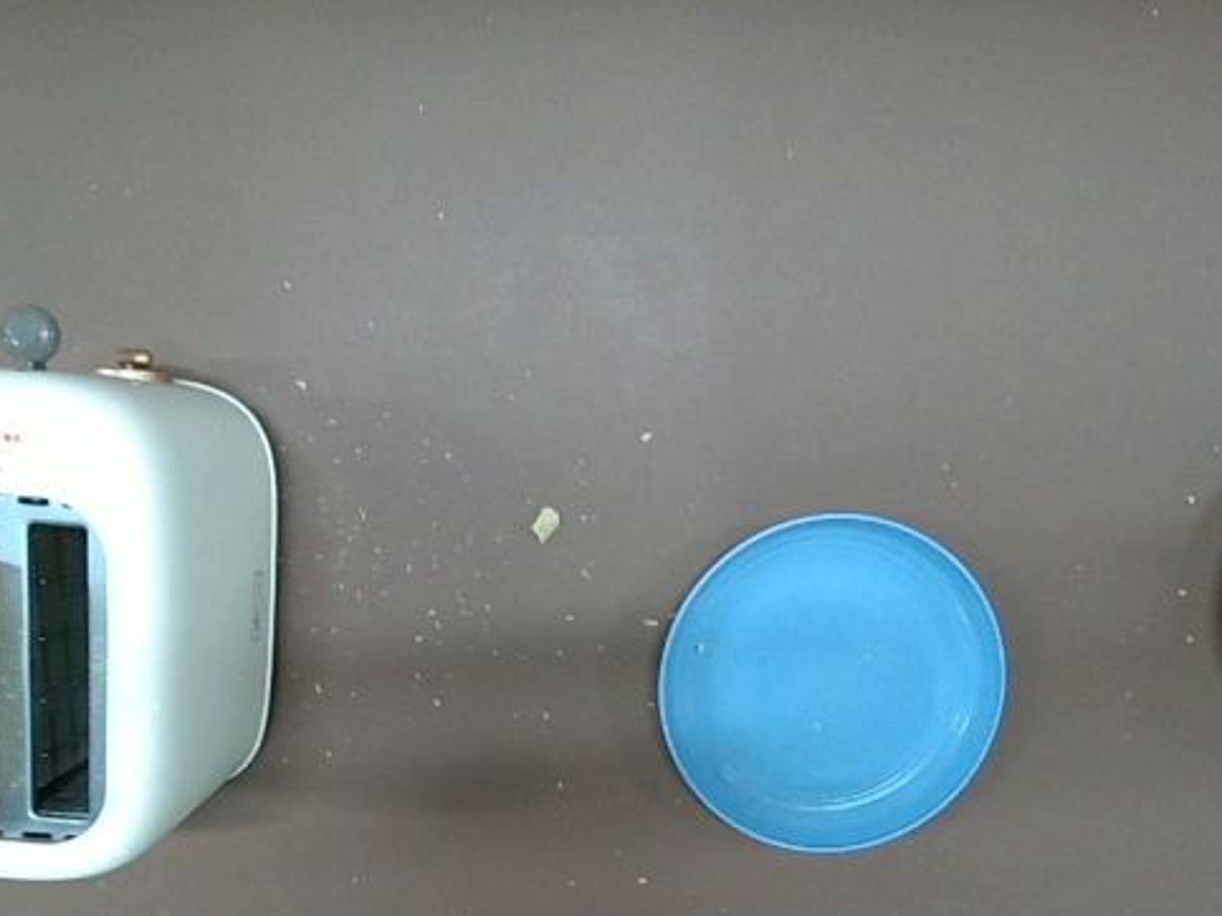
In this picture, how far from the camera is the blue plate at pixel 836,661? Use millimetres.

572mm.

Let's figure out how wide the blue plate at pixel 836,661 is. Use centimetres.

19.8cm.

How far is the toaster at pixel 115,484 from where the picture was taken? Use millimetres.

401mm.

